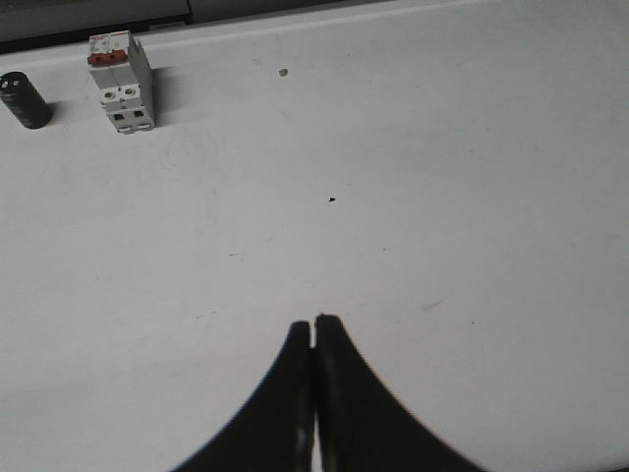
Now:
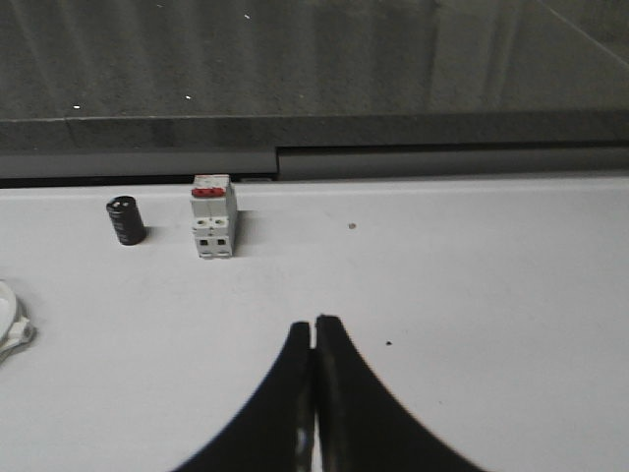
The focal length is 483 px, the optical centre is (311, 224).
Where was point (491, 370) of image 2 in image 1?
[432, 212]
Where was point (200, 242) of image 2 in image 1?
[114, 117]
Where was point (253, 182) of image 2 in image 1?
[163, 29]
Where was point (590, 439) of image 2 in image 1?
[522, 265]
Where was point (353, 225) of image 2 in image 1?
[284, 71]
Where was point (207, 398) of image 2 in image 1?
[158, 283]
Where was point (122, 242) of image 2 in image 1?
[27, 126]
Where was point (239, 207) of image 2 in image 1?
[152, 66]
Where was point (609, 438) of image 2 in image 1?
[540, 261]
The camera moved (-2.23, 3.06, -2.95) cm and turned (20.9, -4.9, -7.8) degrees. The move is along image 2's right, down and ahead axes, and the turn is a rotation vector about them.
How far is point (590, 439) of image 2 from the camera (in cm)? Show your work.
In image 1: (522, 265)
Lens distortion: small
Corrected for the turn = (522, 265) rotated by (-20.9, 4.9, 7.8) degrees = (581, 502)
Parallax in y = 502 - 439 = 63 px
Pixels from centre = 502 - 224 = 278 px
Depth = (focal length × move down - pixels from centre × move ahead) / parallax = (483 × 3.06 - 278 × (-2.95)) / 63 = (1477.98 - (-820.1)) / 63 = 2298.08 / 63 = 36.5 cm
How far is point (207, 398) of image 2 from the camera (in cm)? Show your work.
In image 1: (158, 283)
Lens distortion: small
Corrected for the turn = (158, 283) rotated by (-20.9, 4.9, 7.8) degrees = (169, 453)
Parallax in y = 453 - 398 = 55 px
Pixels from centre = 453 - 224 = 229 px
Depth = (focal length × move down - pixels from centre × move ahead) / parallax = (483 × 3.06 - 229 × (-2.95)) / 55 = (1477.98 - (-675.55)) / 55 = 2153.53 / 55 = 39.2 cm
